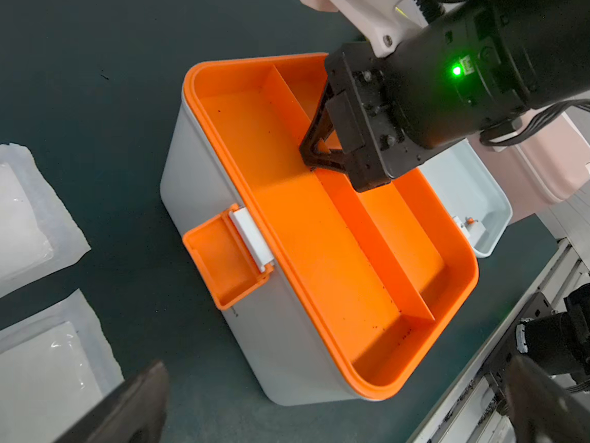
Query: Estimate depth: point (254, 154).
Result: 24.1 cm
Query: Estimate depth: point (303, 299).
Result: 19.0 cm
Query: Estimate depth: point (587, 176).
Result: 38.6 cm
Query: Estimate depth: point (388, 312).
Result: 24.1 cm
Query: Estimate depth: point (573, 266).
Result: 57.9 cm
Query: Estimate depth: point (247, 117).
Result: 24.8 cm
